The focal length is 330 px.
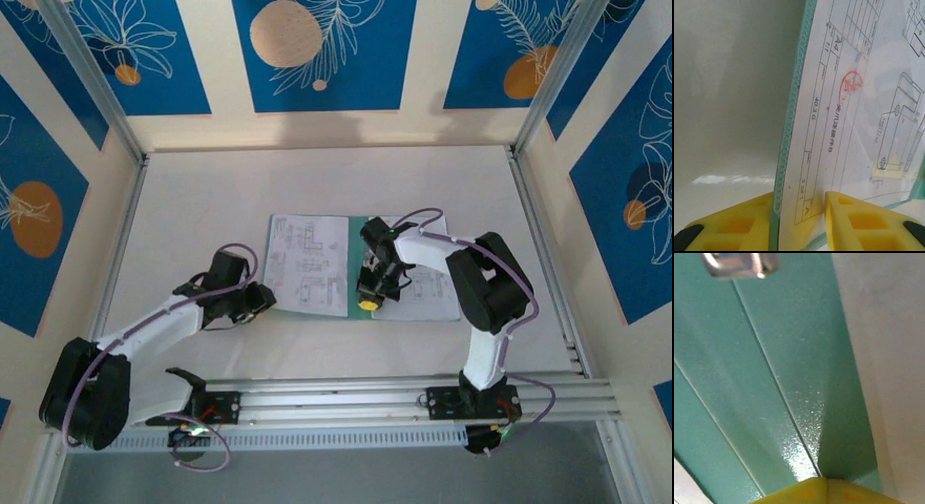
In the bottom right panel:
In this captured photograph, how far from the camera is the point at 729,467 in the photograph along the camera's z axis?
97mm

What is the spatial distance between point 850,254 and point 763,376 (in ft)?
0.100

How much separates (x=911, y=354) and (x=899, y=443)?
0.025 m

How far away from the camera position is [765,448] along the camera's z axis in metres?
0.084

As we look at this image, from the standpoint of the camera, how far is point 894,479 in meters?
0.080

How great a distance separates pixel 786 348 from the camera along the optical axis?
58mm

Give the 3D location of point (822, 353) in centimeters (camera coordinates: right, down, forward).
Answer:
(0.4, -0.4, 5.7)

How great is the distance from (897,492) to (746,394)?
0.048 m

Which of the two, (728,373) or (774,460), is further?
(774,460)

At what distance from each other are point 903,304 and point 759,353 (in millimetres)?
27

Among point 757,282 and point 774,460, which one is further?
point 774,460

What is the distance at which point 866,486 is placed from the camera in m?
0.087

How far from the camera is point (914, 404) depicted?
6.1 cm

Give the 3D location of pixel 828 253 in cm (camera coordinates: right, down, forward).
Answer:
(0.4, -1.7, 4.4)

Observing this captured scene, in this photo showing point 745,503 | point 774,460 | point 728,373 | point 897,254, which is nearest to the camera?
point 897,254

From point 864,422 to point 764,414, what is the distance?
0.073 ft

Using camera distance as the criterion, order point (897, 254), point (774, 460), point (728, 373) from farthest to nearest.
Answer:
point (774, 460) > point (728, 373) > point (897, 254)

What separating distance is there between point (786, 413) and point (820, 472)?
25mm

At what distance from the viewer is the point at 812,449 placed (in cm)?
8.0

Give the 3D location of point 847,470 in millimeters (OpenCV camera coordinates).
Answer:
(12, 23, 83)

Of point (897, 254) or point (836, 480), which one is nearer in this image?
point (897, 254)

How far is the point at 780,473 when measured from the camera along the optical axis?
92mm

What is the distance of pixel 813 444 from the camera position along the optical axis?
78 mm
